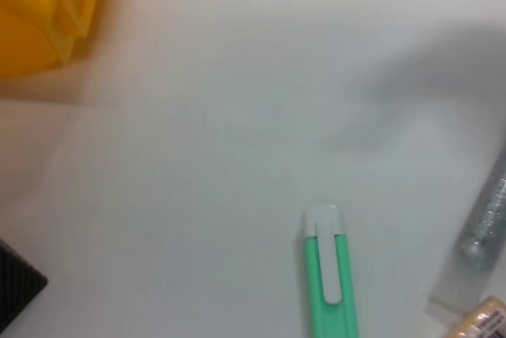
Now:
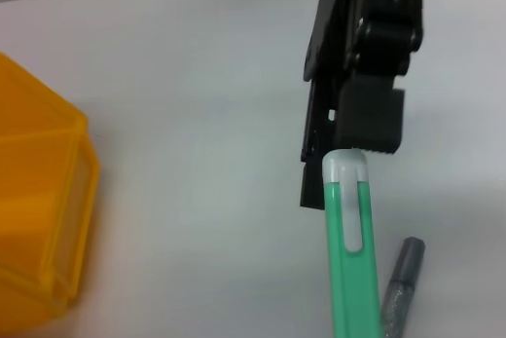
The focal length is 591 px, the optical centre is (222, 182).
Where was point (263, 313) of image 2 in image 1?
[338, 98]
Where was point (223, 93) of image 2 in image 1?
out of view
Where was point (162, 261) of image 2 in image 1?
[205, 15]
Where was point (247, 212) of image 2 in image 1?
out of view
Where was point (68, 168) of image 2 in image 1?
out of view
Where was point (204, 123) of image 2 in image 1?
out of view
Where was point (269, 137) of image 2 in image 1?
out of view
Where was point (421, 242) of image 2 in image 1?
out of view
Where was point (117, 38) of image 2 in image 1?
out of view
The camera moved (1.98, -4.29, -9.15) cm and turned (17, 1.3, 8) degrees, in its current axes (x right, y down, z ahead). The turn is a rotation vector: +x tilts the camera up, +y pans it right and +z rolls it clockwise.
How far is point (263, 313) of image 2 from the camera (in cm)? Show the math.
In image 1: (338, 98)
Lens distortion: small
With the camera's turn undone = (338, 98) rotated by (-17, -1.3, -8) degrees = (323, 260)
Shift in x = 323 - 263 = 60 px
Pixels from centre = 323 - 222 = 101 px
Depth = (focal length * move right - pixels from centre * move ahead) / shift = (591 * 1.98 - 101 * (-9.15)) / 60 = (1170.18 - (-924.15)) / 60 = 2094.33 / 60 = 34.9 cm
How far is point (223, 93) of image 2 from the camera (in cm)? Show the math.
In image 1: out of view, so can't triangulate
Depth by eye ~ 48.5 cm
